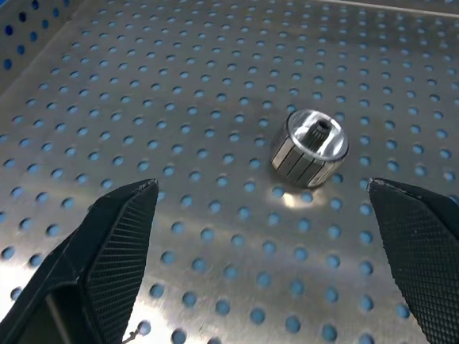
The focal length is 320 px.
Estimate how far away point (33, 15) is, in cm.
27.1
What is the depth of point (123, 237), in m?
0.073
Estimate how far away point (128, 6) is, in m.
0.331
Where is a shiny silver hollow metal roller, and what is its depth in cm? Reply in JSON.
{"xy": [311, 145], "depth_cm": 19.5}
